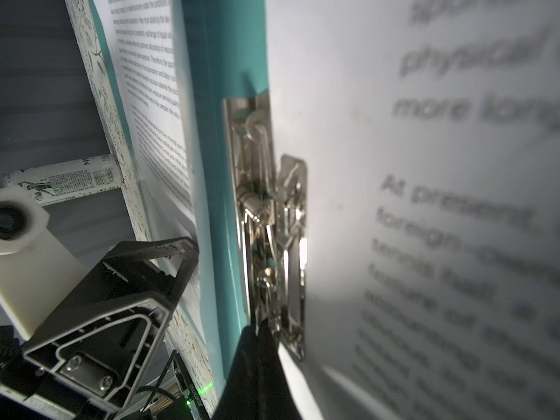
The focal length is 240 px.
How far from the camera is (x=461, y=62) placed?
3.4 cm

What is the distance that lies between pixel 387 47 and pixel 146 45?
0.132 m

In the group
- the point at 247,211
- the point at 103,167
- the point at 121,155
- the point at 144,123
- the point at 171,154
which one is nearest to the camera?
the point at 247,211

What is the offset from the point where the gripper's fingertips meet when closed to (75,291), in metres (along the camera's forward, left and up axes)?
(0.048, 0.124, -0.002)

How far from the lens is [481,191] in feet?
0.120

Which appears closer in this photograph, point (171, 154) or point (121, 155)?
point (171, 154)

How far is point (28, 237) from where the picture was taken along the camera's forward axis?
0.132 meters

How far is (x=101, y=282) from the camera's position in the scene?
159 millimetres

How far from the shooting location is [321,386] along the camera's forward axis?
8.1cm

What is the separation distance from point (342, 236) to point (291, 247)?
0.064ft

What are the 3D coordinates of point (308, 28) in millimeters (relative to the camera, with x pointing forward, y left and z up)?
(42, -5, 30)

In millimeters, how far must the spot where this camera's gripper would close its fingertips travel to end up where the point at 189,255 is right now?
82

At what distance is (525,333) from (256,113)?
61mm

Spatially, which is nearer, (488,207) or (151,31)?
(488,207)

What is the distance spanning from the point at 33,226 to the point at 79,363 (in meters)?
0.085

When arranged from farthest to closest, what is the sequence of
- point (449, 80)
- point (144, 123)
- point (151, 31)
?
point (144, 123), point (151, 31), point (449, 80)

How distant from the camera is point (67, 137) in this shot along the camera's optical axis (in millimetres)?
423

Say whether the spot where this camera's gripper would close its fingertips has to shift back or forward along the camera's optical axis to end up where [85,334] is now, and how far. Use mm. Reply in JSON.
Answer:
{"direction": "forward", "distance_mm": 21}

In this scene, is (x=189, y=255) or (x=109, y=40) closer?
(x=189, y=255)

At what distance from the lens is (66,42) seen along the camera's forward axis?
0.391m

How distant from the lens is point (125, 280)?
6.80 inches

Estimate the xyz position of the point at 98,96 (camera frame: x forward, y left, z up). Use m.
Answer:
(0.349, 0.293, 0.171)

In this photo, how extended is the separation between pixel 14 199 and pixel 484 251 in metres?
0.214

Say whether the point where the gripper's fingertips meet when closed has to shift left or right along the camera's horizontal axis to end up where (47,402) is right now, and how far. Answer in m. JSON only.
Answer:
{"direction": "left", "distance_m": 0.123}

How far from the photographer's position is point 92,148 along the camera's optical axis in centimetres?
45.4

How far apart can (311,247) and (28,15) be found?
2.011 feet

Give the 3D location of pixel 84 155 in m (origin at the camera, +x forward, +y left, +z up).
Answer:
(0.449, 0.404, 0.105)
